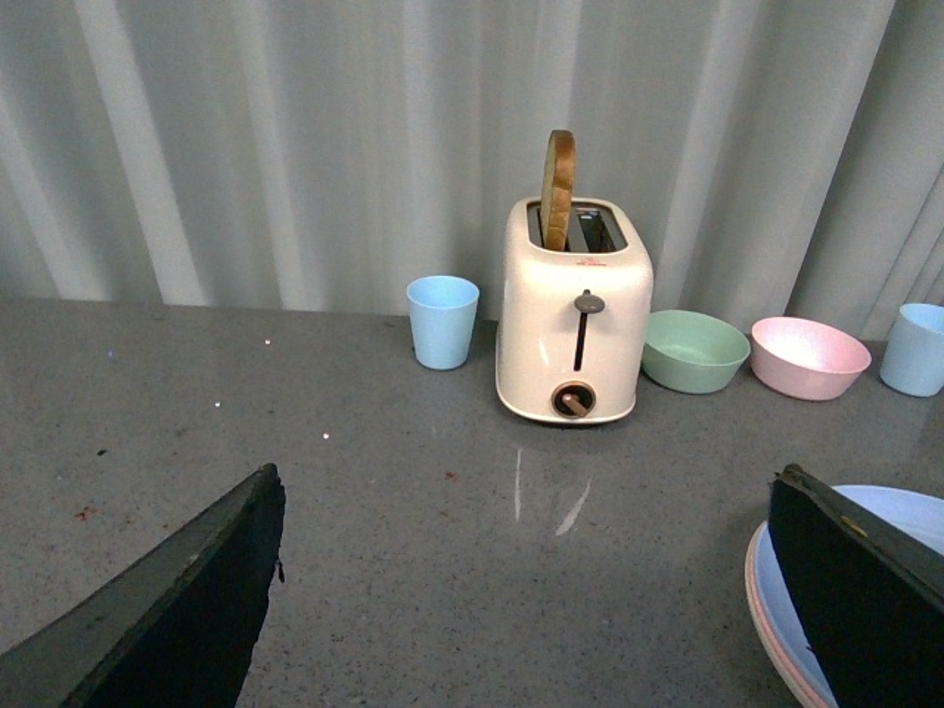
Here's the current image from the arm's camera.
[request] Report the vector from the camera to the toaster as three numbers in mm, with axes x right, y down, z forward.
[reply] [84, -48, 475]
